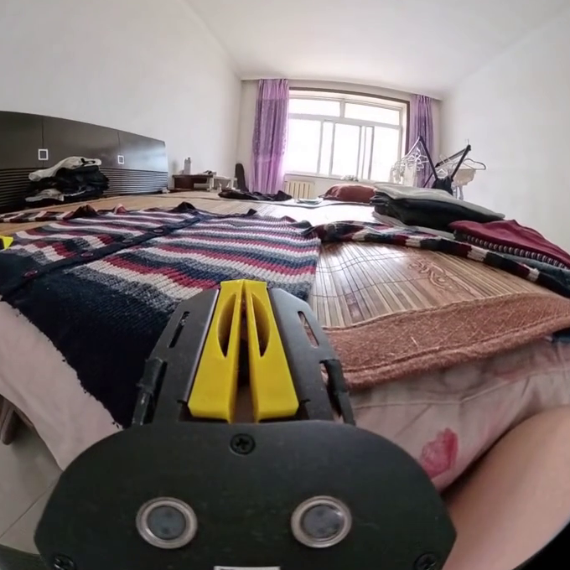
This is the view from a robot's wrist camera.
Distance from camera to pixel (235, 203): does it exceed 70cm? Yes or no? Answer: yes
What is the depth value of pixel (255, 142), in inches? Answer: Looks like 150.2in.
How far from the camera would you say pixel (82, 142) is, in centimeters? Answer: I'd estimate 104.0cm.
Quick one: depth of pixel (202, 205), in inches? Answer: About 35.4in from the camera.
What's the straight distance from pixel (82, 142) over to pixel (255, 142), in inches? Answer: Just about 132.0in.
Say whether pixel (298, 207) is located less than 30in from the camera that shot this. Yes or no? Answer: no
